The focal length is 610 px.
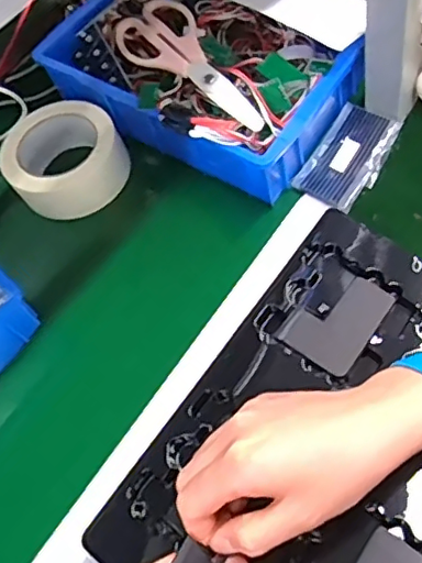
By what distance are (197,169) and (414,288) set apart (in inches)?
10.56

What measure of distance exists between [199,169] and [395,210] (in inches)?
7.90

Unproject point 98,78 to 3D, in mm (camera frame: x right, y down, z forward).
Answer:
(-109, -200, 605)

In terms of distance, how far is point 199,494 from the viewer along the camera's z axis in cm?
35.0

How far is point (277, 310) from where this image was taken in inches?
18.49

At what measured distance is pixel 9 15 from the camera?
63.6 cm

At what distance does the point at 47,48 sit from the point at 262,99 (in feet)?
0.765

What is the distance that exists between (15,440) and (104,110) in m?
0.316

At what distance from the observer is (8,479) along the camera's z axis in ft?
1.939

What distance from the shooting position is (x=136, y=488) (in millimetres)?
440

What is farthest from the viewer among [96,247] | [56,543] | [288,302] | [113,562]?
[96,247]

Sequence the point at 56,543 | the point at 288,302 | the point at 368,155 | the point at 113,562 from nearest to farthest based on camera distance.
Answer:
1. the point at 113,562
2. the point at 288,302
3. the point at 56,543
4. the point at 368,155

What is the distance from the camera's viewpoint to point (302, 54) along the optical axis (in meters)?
0.558

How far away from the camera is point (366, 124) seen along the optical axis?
23.14 inches

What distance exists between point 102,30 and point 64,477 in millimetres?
422

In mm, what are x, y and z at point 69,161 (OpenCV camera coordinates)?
(-150, -133, 684)

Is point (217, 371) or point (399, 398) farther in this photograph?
point (217, 371)

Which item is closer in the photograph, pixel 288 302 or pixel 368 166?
pixel 288 302

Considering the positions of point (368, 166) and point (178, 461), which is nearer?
point (178, 461)

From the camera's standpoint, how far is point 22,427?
0.604m

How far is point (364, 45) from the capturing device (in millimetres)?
531

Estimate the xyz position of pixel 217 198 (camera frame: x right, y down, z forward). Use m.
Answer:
(0.007, -0.086, 0.625)

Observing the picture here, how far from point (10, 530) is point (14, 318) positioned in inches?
6.91
